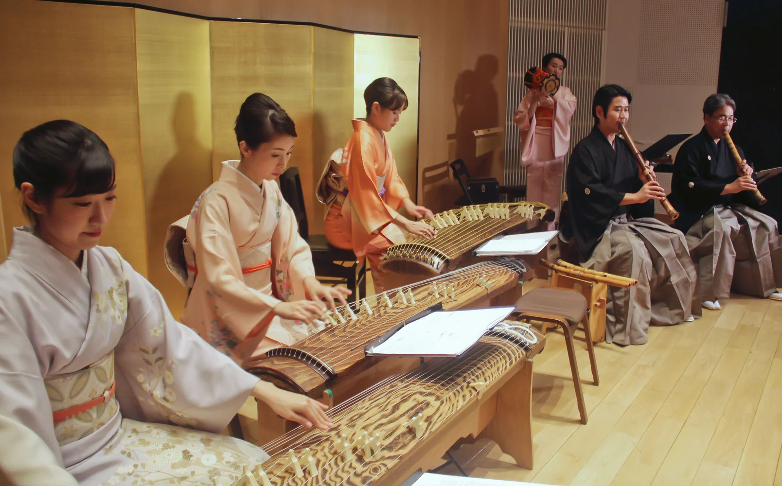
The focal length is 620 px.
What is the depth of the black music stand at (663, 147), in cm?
480.9
